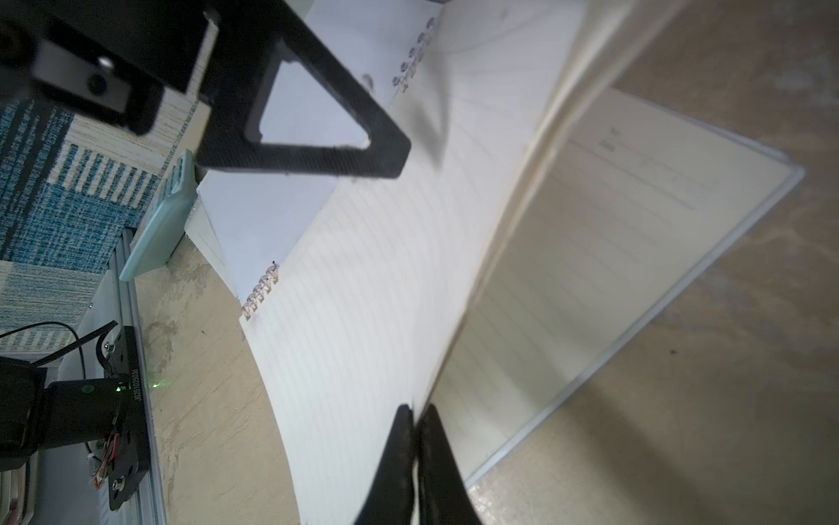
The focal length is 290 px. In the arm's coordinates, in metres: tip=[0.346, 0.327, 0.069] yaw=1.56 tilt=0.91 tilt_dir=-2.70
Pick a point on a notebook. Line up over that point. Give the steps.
Notebook: at (636, 254)
Spot straight below the gripper: (472, 409)
Gap right in the image ~ 0.074 m
Gap up in the image ~ 0.058 m
Image right, in the arm's axes = (cos(yaw), sin(yaw)) = (cos(1.56), sin(1.56)) = (0.011, 1.000)
Image up, in the arm's axes = (-sin(yaw), cos(yaw)) = (-1.000, 0.011)
Move = gap right * image right + gap up * image up = 0.074 * (0.011, 1.000) + 0.058 * (-1.000, 0.011) = (-0.057, 0.075) m
Target = tip + move = (0.346, 0.327) + (-0.057, 0.075) = (0.289, 0.402) m
Distance to move = sqrt((-0.057)**2 + 0.075**2) = 0.094 m
Lined up before moving (within 0.02 m)? 0.094 >= 0.02, so no
